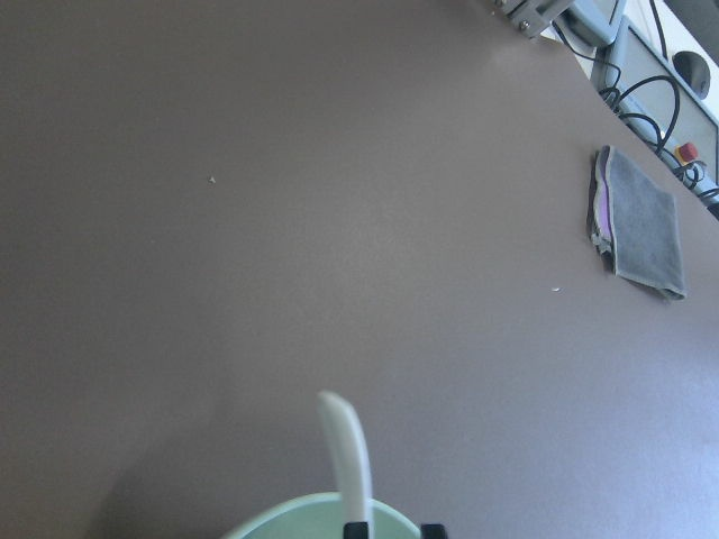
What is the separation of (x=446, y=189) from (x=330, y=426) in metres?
0.20

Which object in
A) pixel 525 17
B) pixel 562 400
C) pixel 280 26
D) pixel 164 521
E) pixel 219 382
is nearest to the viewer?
pixel 164 521

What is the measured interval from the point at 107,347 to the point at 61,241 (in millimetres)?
51

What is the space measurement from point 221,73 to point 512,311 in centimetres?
25.2

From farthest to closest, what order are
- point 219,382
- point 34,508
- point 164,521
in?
1. point 219,382
2. point 164,521
3. point 34,508

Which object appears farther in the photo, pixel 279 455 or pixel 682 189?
pixel 682 189

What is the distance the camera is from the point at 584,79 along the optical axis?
555mm

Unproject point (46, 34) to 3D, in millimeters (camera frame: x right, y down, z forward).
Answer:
(-154, -117, 255)

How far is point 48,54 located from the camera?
0.25 m

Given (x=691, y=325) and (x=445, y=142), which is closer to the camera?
(x=445, y=142)

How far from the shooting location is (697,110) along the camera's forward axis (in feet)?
2.99

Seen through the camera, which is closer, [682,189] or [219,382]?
[219,382]

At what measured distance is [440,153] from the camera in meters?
0.39

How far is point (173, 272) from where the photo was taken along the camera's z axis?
0.26 metres

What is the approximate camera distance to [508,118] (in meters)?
0.45

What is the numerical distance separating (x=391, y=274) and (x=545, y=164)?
220mm

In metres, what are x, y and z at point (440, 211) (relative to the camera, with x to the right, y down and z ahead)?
(0.057, -0.043, 0.371)

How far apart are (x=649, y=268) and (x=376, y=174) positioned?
0.30m

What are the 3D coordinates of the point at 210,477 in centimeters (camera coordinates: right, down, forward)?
(-6.7, 9.3, 23.5)

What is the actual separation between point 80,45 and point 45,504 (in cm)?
21.5

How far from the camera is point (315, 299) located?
0.29m

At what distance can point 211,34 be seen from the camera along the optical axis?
12.19 inches

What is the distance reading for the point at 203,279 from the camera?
0.859 ft
